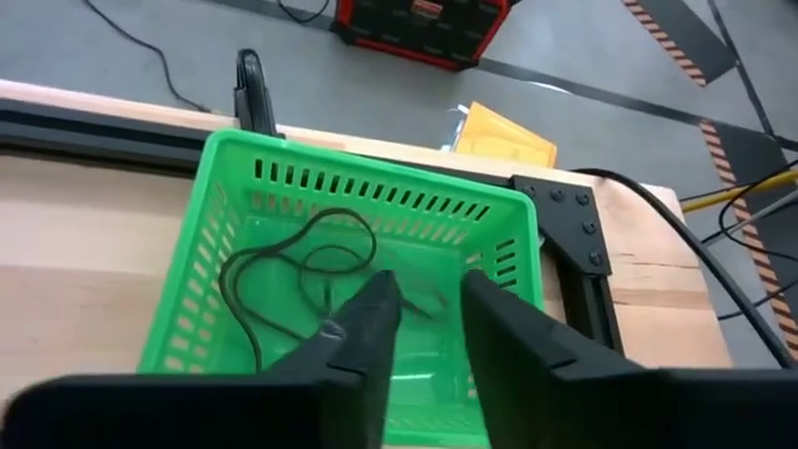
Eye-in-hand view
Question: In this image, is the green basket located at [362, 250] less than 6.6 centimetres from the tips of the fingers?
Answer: No

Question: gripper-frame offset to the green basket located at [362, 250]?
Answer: 3.0 centimetres to the left, 3.8 centimetres down and 10.8 centimetres forward

